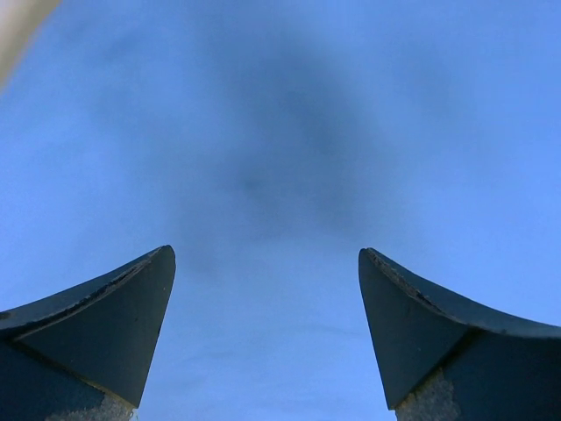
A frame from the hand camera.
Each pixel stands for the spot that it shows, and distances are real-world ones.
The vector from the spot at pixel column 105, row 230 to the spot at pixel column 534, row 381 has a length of 9.5 inches.
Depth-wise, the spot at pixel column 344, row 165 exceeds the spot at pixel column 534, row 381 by 6.3 inches.
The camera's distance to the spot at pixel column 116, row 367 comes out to 3.8 inches.
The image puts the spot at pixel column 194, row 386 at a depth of 11.5 inches.
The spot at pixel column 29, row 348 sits 2.5 inches from the camera.
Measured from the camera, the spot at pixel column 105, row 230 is 9.3 inches away.
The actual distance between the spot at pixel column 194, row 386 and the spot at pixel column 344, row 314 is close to 5.7 inches.
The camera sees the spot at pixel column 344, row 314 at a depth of 10.1 inches.
